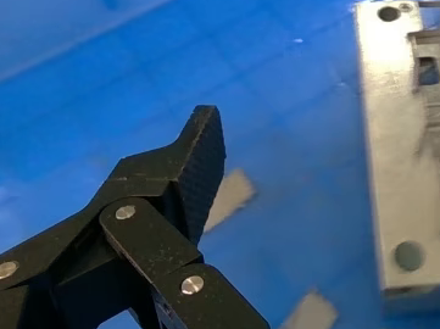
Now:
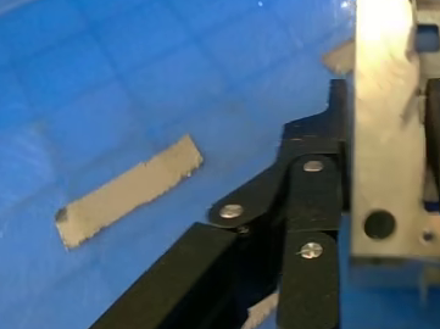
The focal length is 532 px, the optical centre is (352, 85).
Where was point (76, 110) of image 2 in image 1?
[131, 145]
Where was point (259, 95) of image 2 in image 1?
[303, 128]
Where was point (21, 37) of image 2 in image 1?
[75, 75]
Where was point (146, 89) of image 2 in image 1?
hidden
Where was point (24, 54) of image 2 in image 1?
[79, 92]
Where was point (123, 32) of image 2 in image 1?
[171, 69]
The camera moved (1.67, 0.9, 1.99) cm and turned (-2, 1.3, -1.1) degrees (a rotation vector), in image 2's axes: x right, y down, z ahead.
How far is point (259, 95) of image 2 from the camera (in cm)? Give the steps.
Same point in image 1: (303, 128)
Lens distortion: small
With the camera's turn undone = (303, 128) rotated by (2, -1.3, 1.1) degrees = (290, 108)
Shift in x = 290 - 259 = 31 px
Pixels from centre = 290 - 352 = -62 px
Depth = (focal length × move right - pixels from centre × move ahead) / shift = (532 × 1.67 - (-62) × 1.99) / 31 = (888.44 - (-123.38)) / 31 = 1011.82 / 31 = 32.6 cm
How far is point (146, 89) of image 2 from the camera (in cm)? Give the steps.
Same point in image 1: hidden, so can't triangulate
Estimated depth ≈ 33.3 cm
